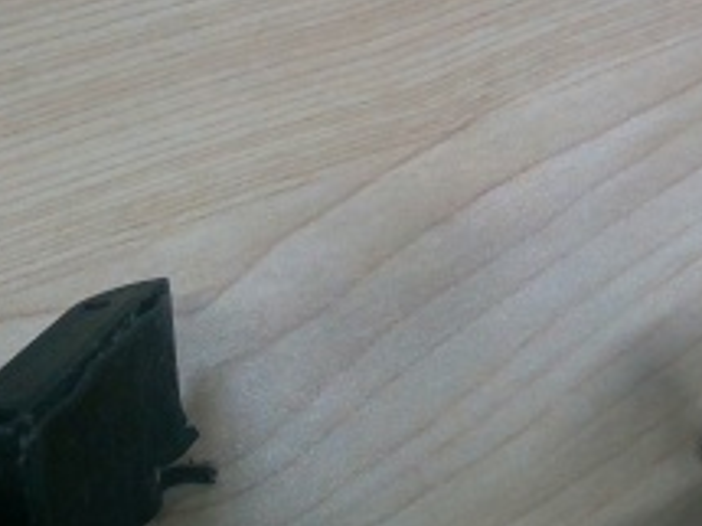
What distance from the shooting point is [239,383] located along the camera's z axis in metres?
0.133

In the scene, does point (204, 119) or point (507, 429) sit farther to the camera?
point (204, 119)

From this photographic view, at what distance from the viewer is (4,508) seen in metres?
0.067

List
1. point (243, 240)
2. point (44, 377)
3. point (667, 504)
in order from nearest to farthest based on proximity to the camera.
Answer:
1. point (44, 377)
2. point (667, 504)
3. point (243, 240)

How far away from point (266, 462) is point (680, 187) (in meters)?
0.104

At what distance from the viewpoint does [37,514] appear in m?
0.067

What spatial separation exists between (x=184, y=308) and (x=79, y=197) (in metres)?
0.034

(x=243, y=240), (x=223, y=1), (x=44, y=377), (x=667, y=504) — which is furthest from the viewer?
(x=223, y=1)

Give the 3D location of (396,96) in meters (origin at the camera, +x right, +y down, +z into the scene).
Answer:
(0.010, -0.037, 0.162)

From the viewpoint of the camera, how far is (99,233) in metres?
0.147

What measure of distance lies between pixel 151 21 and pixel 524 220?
3.89 inches

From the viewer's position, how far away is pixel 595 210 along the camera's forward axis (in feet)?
0.486

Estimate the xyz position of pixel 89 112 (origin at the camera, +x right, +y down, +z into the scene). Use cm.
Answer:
(-5.7, -3.3, 16.0)

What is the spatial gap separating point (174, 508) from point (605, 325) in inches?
3.44

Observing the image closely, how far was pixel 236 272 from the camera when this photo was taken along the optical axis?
14.3 cm

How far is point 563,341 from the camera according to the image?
13.5 cm

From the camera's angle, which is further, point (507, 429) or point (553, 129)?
point (553, 129)

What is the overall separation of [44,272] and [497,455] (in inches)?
3.73

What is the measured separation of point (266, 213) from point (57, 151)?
4.8 centimetres

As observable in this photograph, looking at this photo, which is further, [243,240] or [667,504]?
[243,240]

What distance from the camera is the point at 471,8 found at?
0.174m

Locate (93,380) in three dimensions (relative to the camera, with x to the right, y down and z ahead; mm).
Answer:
(-28, 13, 77)

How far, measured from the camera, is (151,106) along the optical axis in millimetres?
161
